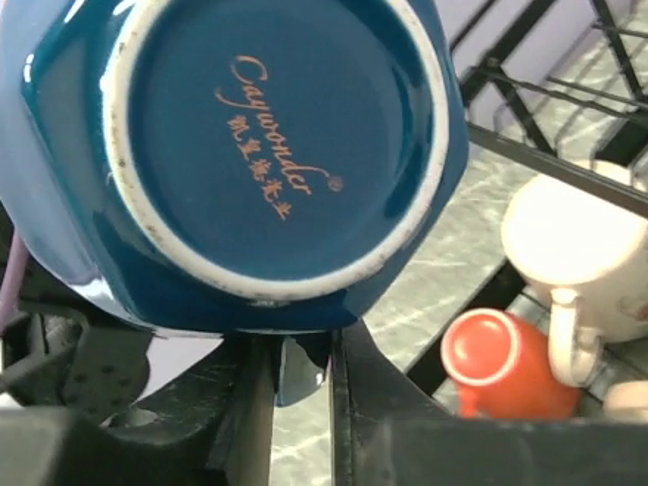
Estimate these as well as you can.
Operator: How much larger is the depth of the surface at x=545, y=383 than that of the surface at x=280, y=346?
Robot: Approx. 284mm
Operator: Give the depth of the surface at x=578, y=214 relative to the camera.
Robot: Approx. 406mm
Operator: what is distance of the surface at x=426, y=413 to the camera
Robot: Approx. 78mm
